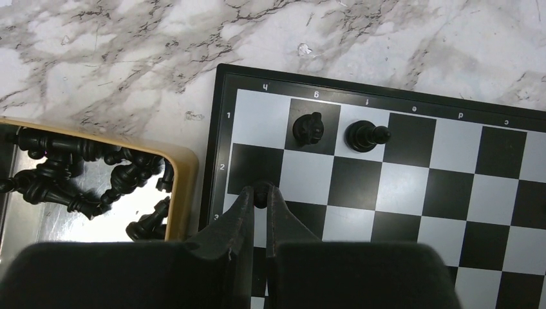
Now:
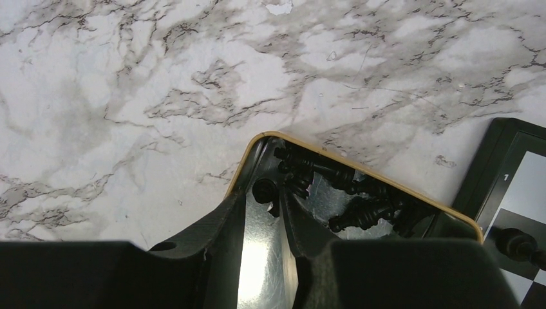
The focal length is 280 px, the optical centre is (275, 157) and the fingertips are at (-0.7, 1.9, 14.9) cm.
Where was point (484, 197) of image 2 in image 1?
[216, 136]
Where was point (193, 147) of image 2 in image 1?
out of view
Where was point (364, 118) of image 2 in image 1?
[112, 92]
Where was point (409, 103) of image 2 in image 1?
[148, 70]
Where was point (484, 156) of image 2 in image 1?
[213, 102]
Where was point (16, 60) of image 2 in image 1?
out of view
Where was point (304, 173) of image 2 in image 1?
[56, 154]
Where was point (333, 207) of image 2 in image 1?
[104, 182]
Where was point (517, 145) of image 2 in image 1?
[228, 85]
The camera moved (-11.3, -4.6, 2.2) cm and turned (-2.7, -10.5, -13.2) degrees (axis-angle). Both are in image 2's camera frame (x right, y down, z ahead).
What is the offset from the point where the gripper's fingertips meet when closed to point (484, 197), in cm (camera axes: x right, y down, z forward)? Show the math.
Same point in image 1: (216, 136)
Lens distortion: small
Without the rotation = (216, 136) rotated by (2.7, 10.5, 13.2) degrees = (275, 116)
Disparity in x = 275 − 484 = -209 px
Pixels from centre = 275 − 275 = 0 px
Depth = (focal length × move right − pixels from centre × move ahead) ÷ disparity = (280 × (-11.3) − 0 × 2.2) ÷ (-209) = (-3164 − 0) ÷ (-209) = -3164 ÷ (-209) = 15.1 cm
Right of the camera = (x − centre x) × depth ÷ focal length = (484 − 275) × 15.1 ÷ 280 = 11.3 cm
Down from the camera = (y − centre y) × depth ÷ focal length = (197 − 157) × 15.1 ÷ 280 = 2.2 cm
Offset = (right, down, depth) − fingertips = (11.3, 2.2, 15.1) − (-0.7, 1.9, 14.9) = (12.0, 0.3, 0.2) cm
Would closing now pinch that exact spot? no
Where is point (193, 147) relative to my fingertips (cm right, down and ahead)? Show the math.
Same point in image 1: out of view, so can't triangulate
Depth by eye ≈ 18.9 cm
Right of the camera = (x − centre x) × depth ÷ focal length = (193 − 275) × 18.9 ÷ 280 = -5.5 cm
Down from the camera = (y − centre y) × depth ÷ focal length = (147 − 157) × 18.9 ÷ 280 = -0.7 cm
Offset = (right, down, depth) − fingertips = (-5.5, -0.7, 18.9) − (-0.7, 1.9, 14.9) = (-4.8, -2.6, 4.0) cm
Would closing now pinch that exact spot? no
